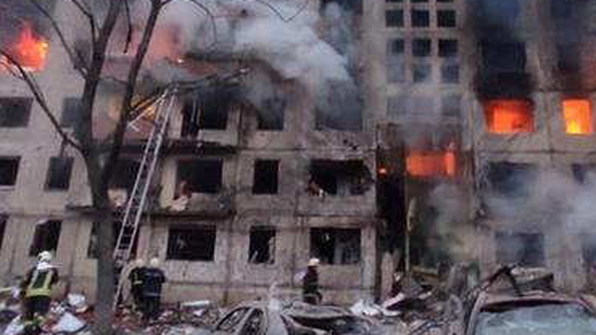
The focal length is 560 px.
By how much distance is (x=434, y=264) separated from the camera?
2415 centimetres

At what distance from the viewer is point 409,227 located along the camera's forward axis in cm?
2468

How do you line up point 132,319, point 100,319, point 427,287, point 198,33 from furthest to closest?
point 198,33
point 427,287
point 132,319
point 100,319

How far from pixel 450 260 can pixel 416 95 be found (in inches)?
294

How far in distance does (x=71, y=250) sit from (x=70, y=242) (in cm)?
36

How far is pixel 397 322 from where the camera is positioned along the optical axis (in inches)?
720

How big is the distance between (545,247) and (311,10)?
1505cm

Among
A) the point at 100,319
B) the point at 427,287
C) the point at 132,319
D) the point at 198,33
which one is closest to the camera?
the point at 100,319

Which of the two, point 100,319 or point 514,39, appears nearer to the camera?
point 100,319

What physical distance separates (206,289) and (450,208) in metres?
10.8

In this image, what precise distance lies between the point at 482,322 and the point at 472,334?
0.81ft

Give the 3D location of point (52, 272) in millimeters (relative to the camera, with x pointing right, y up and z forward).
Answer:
(-6032, -2566, 14652)

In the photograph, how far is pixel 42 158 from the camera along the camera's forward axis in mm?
25532

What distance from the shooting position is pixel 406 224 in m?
24.7

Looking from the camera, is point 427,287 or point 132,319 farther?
point 427,287

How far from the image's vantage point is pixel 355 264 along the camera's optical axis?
75.0ft

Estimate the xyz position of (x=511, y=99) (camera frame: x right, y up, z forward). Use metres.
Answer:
(9.78, 3.12, 24.77)

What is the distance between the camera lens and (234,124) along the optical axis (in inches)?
984

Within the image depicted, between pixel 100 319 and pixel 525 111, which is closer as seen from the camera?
pixel 100 319

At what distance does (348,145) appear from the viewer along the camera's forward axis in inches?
959

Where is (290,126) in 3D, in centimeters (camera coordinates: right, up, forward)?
(-29, 185, 2500)

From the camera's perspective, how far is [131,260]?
75.6 ft

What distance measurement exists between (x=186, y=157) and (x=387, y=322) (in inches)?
456
